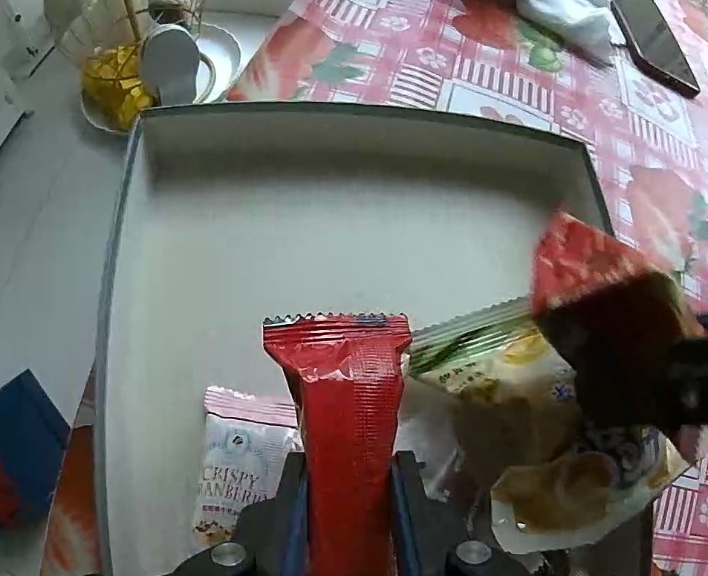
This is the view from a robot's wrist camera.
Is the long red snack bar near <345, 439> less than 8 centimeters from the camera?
no
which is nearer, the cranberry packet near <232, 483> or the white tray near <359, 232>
the cranberry packet
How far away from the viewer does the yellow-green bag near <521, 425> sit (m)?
0.137 meters
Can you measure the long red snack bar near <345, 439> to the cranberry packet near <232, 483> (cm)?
6.1 centimeters
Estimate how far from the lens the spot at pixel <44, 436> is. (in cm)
60.2 centimeters
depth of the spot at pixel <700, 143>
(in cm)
28.3 centimeters
